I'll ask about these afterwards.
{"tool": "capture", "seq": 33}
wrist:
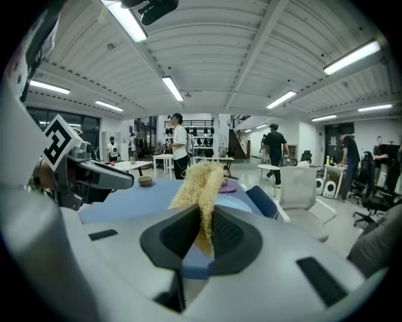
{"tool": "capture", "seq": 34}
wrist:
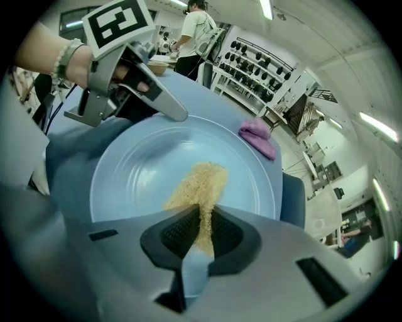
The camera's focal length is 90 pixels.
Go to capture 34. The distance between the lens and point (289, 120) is 10 ft.
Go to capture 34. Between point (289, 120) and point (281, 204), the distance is 16 ft.
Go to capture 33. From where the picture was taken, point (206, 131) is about 11 ft away.
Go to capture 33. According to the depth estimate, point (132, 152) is 15 ft from the camera.
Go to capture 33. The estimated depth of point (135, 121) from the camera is 14 ft.
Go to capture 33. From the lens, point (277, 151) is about 7 ft away.
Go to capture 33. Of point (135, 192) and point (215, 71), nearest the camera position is point (135, 192).
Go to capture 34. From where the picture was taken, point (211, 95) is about 1 ft away.
